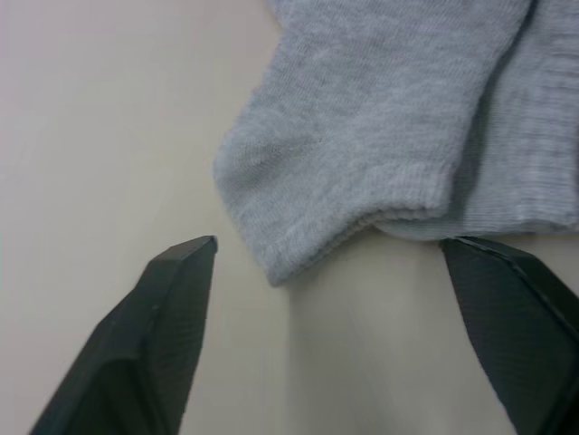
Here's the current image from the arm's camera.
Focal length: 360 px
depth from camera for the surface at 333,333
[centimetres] 11.1 cm.
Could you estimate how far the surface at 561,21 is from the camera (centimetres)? 9.6 cm.
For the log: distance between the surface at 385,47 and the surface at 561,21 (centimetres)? 4.7 cm.
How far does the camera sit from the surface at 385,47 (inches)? 4.6 in.
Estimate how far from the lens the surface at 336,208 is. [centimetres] 9.8 cm.
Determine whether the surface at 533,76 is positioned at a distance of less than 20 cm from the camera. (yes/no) Yes.
